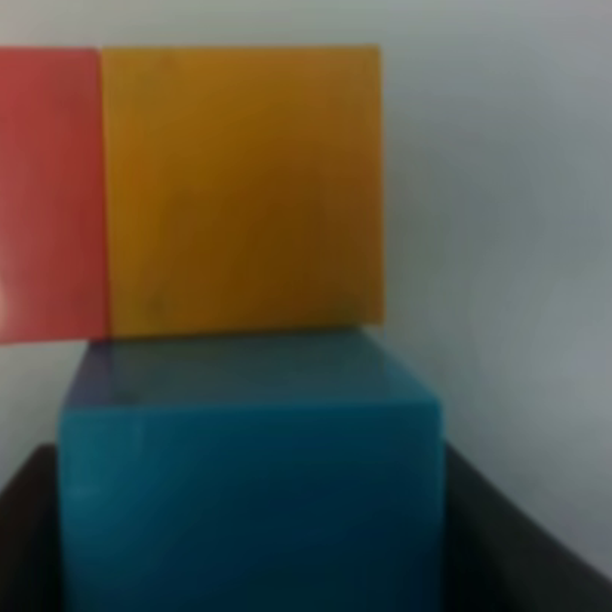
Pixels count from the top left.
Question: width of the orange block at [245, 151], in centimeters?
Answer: 3.9 cm

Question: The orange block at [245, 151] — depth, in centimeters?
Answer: 12.6 cm

